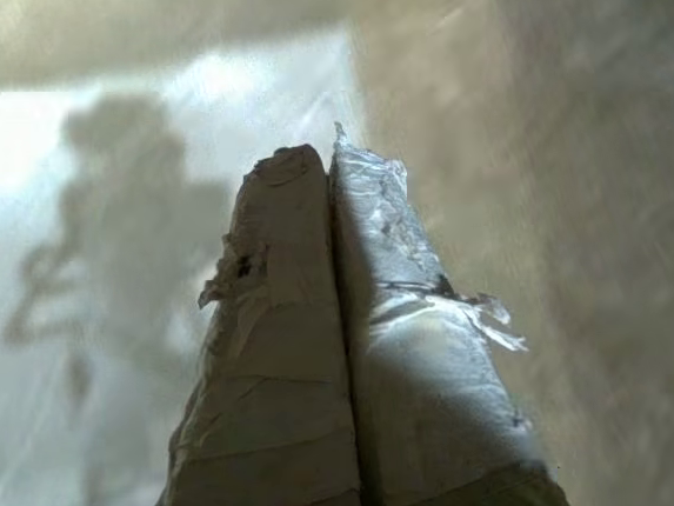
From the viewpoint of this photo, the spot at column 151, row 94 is 23.1 inches away.
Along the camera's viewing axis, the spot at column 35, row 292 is 22.5 inches out.
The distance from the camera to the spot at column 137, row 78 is 22.9 inches.
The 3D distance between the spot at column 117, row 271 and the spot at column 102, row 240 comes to 1.1 inches.
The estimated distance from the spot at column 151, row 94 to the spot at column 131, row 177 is 2.7 inches.
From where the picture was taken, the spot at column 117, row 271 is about 23.5 inches away.
